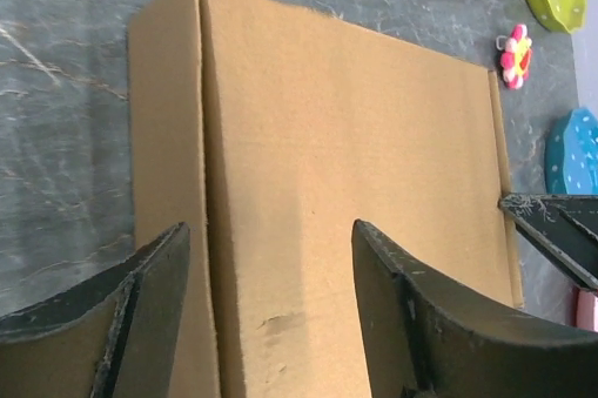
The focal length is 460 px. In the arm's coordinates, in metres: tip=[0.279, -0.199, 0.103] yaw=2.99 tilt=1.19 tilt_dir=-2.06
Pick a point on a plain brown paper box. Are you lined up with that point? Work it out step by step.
Plain brown paper box: at (289, 122)
Going straight down, the gripper lands at: (229, 237)
Gap right in the picture ≈ 0.029 m
Gap up in the picture ≈ 0.049 m
Picture right, in the arm's axes = (cos(yaw), sin(yaw)) = (cos(2.99), sin(2.99)) = (-0.989, 0.151)
Picture up, in the arm's axes = (-sin(yaw), cos(yaw)) = (-0.151, -0.989)
Move = gap right · picture right + gap up · picture up = 0.029 · (-0.989, 0.151) + 0.049 · (-0.151, -0.989) = (-0.036, -0.044) m
Goal = tip + move = (0.279, -0.199) + (-0.036, -0.044) = (0.243, -0.243) m
Length of the move = √((-0.036)² + (-0.044)²) = 0.057 m
Lined up (within 0.02 m)? 0.057 ≥ 0.02, so no
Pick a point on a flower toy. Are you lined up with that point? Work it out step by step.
Flower toy: at (515, 46)
Going straight down, the gripper lands at: (229, 237)
Gap right in the picture ≈ 0.382 m
Gap up in the picture ≈ 0.212 m
Picture right, in the arm's axes = (cos(yaw), sin(yaw)) = (cos(2.99), sin(2.99)) = (-0.989, 0.151)
Picture up, in the arm's axes = (-sin(yaw), cos(yaw)) = (-0.151, -0.989)
Move = gap right · picture right + gap up · picture up = 0.382 · (-0.989, 0.151) + 0.212 · (-0.151, -0.989) = (-0.410, -0.152) m
Goal = tip + move = (0.279, -0.199) + (-0.410, -0.152) = (-0.131, -0.351) m
Length of the move = √((-0.410)² + (-0.152)²) = 0.437 m
Lined up (within 0.02 m)? 0.437 ≥ 0.02, so no
